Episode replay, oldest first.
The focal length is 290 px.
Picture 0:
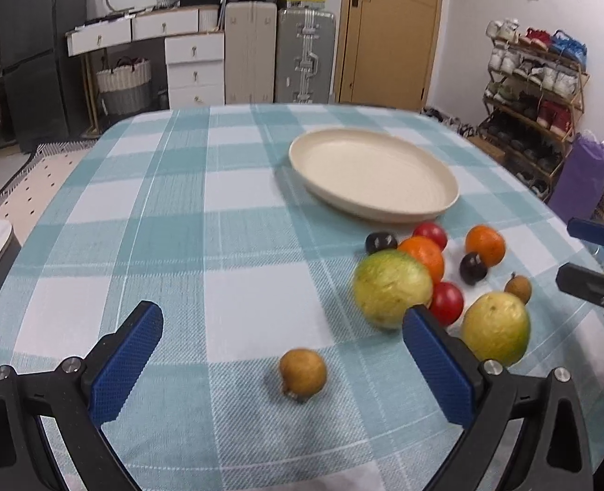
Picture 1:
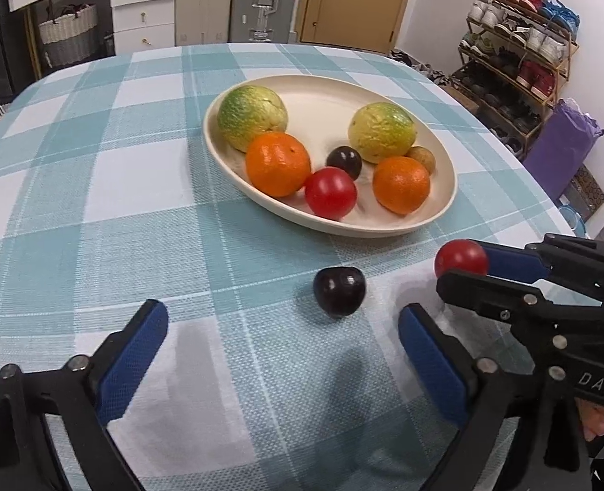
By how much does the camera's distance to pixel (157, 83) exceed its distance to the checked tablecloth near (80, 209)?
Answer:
12.1 centimetres
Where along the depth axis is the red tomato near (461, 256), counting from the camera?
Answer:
15.7 centimetres
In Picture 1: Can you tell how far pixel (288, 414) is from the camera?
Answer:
13.0 centimetres
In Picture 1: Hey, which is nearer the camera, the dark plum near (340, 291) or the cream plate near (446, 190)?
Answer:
The dark plum
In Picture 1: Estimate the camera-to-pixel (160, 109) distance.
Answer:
25.8 centimetres
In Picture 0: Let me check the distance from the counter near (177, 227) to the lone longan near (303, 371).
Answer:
19.7 centimetres
